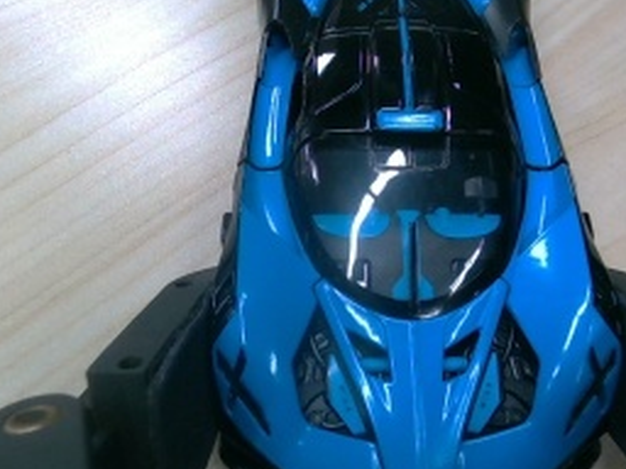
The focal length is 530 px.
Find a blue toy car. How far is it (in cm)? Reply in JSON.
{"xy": [416, 348], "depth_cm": 7.7}
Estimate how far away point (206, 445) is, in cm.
7.9
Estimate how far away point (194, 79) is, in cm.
15.0
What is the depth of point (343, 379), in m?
0.076
